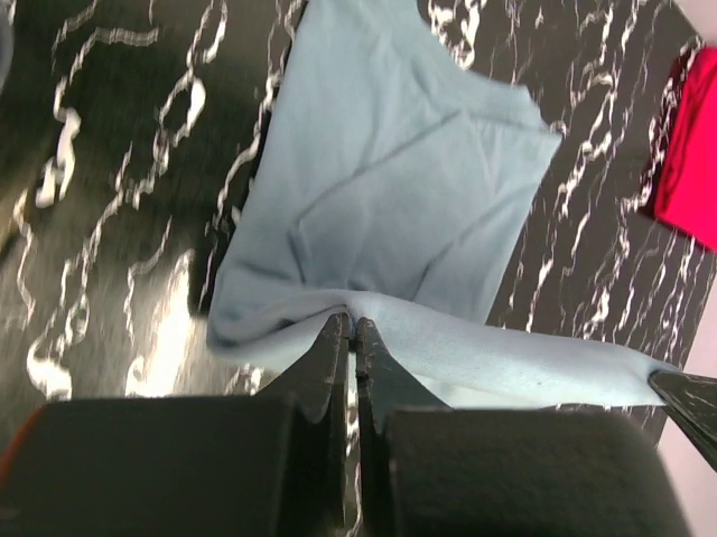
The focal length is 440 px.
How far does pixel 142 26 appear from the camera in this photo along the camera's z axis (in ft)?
0.828

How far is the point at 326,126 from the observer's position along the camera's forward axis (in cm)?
31.7

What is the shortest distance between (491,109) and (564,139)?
0.357 ft

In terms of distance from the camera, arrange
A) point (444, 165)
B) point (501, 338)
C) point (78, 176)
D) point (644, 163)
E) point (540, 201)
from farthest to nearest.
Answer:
point (644, 163)
point (540, 201)
point (444, 165)
point (78, 176)
point (501, 338)

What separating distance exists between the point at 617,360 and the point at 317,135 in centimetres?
24.7

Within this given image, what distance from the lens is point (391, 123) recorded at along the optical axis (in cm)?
34.2

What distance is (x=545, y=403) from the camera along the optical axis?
0.749 feet

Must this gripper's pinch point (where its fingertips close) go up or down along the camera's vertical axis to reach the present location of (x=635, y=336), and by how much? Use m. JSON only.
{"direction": "down", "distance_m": 0.065}

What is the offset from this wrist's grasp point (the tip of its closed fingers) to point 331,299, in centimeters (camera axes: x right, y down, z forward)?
(-1.0, -0.9, 2.7)

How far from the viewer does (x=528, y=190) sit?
423 mm

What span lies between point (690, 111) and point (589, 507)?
663mm

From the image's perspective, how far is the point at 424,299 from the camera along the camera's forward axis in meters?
0.385

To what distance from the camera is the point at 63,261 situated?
25.3 cm

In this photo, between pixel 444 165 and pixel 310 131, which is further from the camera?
pixel 444 165

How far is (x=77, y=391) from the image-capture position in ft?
0.879

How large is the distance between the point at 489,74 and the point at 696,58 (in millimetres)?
343

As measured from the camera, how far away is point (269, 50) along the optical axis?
0.289 meters

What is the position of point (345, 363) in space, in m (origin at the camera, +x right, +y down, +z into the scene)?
(-0.004, 0.022, 0.105)

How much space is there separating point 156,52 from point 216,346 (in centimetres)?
18.8

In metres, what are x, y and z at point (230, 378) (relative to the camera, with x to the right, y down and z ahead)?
(-0.094, 0.077, 0.314)

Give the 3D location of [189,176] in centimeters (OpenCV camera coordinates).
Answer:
(-10.9, -6.2, 27.9)

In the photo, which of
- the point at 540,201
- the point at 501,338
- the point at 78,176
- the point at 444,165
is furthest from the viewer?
the point at 540,201

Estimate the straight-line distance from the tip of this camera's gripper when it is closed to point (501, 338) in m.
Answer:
0.089

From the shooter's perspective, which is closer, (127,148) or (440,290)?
(127,148)

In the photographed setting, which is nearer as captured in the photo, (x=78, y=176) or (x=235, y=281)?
(x=78, y=176)

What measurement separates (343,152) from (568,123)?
0.261 meters

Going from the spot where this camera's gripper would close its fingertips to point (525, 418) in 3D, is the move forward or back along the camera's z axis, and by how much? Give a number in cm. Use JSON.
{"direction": "back", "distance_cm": 11.5}
